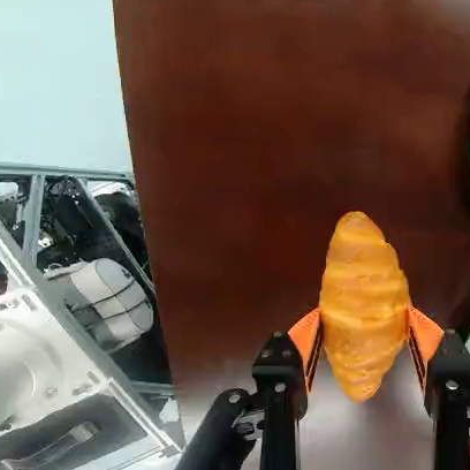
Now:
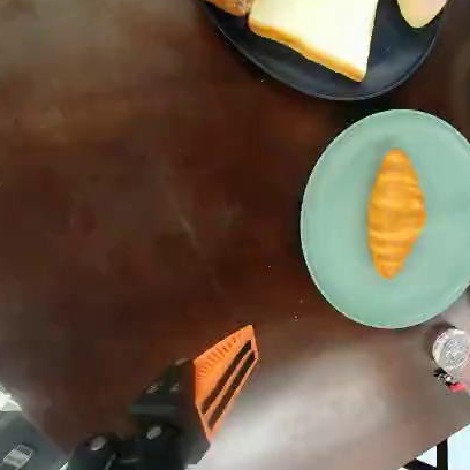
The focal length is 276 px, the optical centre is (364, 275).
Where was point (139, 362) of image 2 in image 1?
hidden
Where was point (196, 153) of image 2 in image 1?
[410, 274]
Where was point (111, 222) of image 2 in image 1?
hidden
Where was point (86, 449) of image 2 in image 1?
on the gripper
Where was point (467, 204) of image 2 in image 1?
out of view
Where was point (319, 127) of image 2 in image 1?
out of view
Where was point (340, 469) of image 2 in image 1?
out of view
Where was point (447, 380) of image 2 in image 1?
out of view
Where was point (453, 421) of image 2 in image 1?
out of view
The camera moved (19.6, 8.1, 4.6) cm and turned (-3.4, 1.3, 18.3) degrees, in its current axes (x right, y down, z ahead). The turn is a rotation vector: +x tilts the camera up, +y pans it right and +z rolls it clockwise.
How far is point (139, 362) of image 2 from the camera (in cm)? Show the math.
Match in image 1: hidden, so can't triangulate
Estimated depth: about 27.9 cm
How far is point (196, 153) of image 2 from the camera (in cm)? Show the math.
Match in image 1: (410, 274)
Lens distortion: small
With the camera's turn undone = (410, 274) rotated by (3.4, -1.3, -18.3) degrees = (399, 244)
Disparity in x = 399 - 196 = 203 px
Pixels from centre = 399 - 364 = 35 px
Depth = (focal length * move right - pixels from centre * move ahead) / disparity = (276 * 19.6 - 35 * 4.6) / 203 = (5409.6 - 161) / 203 = 5248.6 / 203 = 25.9 cm
